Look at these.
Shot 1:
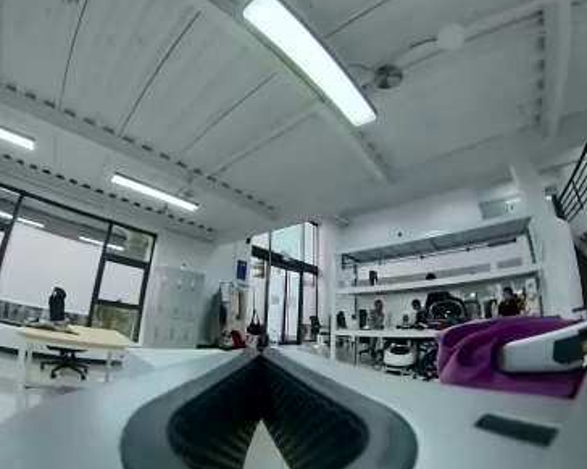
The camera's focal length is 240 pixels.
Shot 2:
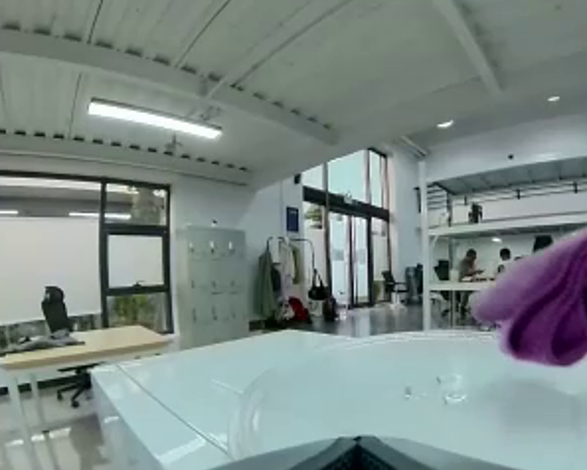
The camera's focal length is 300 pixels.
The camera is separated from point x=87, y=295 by 3.69 m.
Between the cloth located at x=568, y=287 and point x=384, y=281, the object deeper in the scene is point x=384, y=281.
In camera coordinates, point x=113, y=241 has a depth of 4.02 m.
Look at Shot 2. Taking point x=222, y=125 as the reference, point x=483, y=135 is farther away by 1.57 m.
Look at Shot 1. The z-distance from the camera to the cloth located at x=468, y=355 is 0.17 m.
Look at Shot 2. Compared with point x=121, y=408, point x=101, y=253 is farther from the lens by 3.71 m.
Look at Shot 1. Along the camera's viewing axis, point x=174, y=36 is 1.33 m out.
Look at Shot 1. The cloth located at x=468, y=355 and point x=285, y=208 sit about 3.96 m from each other.
